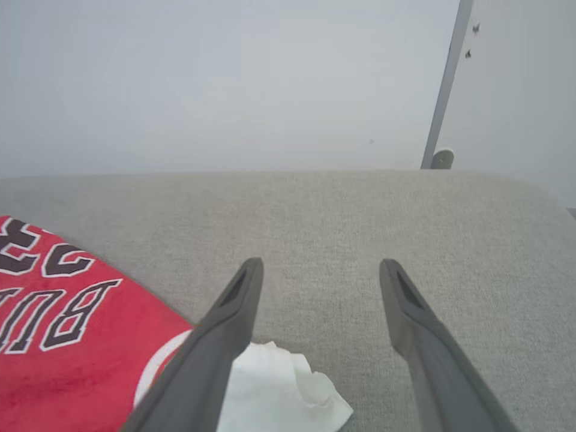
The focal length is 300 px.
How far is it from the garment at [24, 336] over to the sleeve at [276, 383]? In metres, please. Straight line: 0.185 m.
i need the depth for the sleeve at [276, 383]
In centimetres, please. I'd say 18.6 cm.
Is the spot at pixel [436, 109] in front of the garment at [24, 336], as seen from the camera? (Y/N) N
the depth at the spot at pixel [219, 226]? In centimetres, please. About 34.1 cm from the camera.
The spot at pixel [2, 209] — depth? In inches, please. Depth: 16.6 in.
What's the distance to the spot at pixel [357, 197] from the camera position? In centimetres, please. It's about 36.1 cm away.
